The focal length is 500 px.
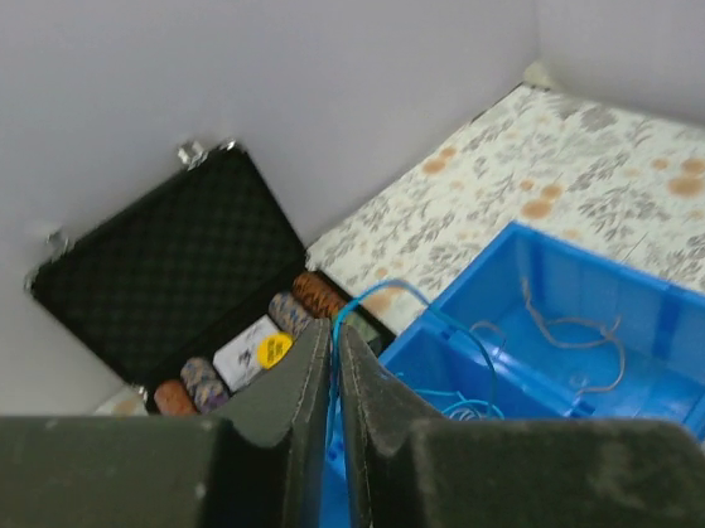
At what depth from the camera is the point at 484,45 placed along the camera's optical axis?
2.747ft

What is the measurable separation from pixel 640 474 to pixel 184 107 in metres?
0.63

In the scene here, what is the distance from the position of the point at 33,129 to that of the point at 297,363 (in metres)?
0.54

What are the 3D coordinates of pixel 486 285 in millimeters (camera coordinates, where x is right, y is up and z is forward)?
(143, -23, 536)

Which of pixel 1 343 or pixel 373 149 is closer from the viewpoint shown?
pixel 1 343

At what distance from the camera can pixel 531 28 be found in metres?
0.88

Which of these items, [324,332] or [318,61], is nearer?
[324,332]

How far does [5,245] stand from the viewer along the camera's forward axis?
537mm

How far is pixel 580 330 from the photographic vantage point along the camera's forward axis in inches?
21.64

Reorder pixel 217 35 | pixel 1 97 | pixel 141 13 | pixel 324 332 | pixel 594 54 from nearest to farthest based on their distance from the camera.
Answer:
1. pixel 324 332
2. pixel 1 97
3. pixel 141 13
4. pixel 217 35
5. pixel 594 54

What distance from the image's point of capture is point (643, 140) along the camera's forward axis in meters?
0.72

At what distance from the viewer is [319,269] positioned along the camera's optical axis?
2.315ft

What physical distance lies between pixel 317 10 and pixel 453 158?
32.9cm

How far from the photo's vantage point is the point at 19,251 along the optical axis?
1.796 ft

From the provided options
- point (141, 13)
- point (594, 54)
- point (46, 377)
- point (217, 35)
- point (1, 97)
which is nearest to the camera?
point (1, 97)

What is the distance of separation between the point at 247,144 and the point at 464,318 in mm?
360

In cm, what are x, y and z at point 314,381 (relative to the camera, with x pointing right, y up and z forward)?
(-0.8, -2.4, 9.9)

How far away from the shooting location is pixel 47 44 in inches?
18.83

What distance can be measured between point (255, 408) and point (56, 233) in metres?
0.58

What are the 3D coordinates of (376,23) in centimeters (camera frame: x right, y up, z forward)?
(3.3, 33.4, 69.0)

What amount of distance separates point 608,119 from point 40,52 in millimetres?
767

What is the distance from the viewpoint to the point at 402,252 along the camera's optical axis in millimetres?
723
